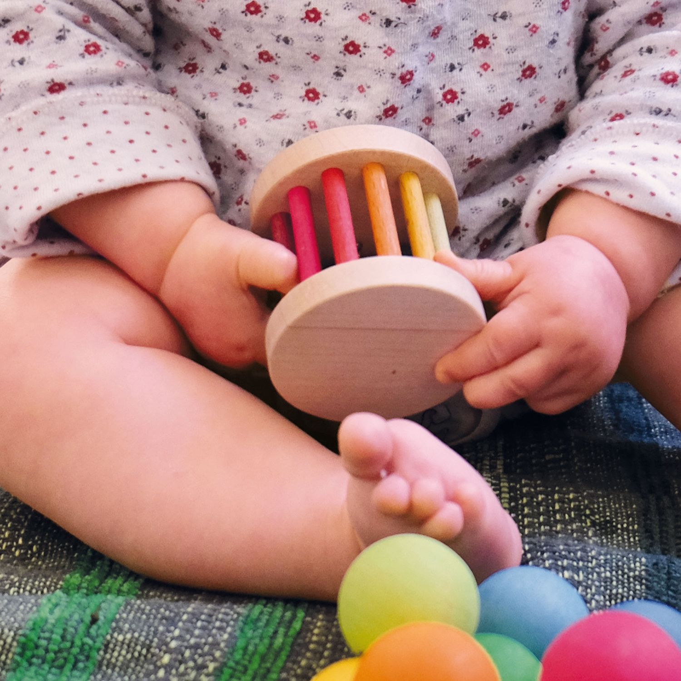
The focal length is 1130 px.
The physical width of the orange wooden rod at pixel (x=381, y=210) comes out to 8 mm.
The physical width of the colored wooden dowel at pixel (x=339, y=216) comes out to 8 mm.
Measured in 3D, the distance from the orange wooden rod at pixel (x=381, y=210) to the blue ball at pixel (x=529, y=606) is 153 mm.
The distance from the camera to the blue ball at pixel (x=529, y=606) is 327 mm.
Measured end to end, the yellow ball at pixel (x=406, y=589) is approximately 38 mm.
